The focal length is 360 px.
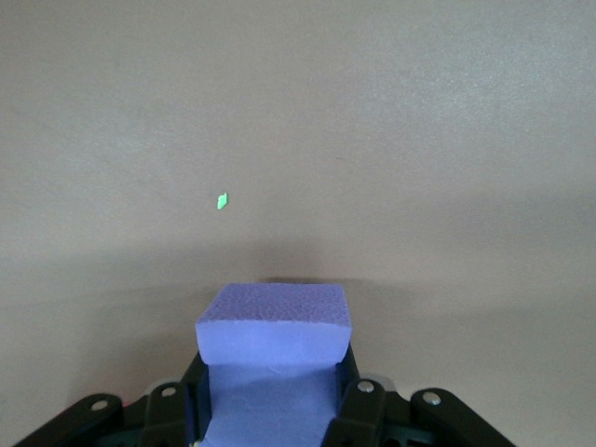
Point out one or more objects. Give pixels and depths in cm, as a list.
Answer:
- purple block (275,321): 12.3 cm

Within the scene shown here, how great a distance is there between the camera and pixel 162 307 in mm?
212

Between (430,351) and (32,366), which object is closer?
(430,351)

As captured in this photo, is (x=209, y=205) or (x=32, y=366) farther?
(x=32, y=366)

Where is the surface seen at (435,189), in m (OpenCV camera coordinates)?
(0.073, -0.019, 0.195)

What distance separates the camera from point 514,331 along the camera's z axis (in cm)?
20.1

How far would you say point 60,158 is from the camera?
8.25 inches

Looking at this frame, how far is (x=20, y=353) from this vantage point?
0.227 metres

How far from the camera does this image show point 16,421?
234 millimetres

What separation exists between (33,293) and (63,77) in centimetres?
13.1

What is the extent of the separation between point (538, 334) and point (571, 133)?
0.363 ft

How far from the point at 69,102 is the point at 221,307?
0.526ft

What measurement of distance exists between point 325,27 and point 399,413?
180mm

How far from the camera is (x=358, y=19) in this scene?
7.35 inches

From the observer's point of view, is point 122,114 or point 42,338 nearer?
point 122,114

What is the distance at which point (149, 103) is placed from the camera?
201 millimetres

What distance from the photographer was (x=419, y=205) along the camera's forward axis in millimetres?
196

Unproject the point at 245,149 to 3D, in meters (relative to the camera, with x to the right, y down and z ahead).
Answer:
(-0.030, -0.042, 0.199)
